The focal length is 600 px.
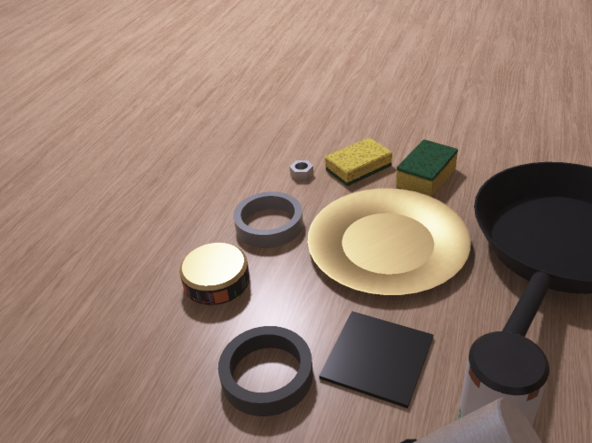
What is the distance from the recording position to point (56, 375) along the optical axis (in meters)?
0.679

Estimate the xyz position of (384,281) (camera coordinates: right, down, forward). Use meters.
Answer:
(0.110, 0.074, 0.738)

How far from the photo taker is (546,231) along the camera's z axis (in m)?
0.796

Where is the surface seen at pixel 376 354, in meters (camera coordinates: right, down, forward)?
(0.089, 0.147, 0.659)

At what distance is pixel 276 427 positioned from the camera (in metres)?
0.607

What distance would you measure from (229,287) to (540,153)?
0.550 meters

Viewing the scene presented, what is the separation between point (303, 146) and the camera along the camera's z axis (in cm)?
100.8

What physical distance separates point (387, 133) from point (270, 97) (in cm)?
25.9

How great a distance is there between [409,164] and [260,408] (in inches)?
17.21

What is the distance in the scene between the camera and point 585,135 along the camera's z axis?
3.198 ft

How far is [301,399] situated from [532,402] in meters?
0.235

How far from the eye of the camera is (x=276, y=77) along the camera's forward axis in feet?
3.985

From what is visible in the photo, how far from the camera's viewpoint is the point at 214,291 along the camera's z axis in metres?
0.722

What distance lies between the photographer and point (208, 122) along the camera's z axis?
1.093 meters

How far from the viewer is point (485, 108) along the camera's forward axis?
3.487 feet

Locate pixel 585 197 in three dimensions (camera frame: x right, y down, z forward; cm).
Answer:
(40.9, -3.5, 83.7)
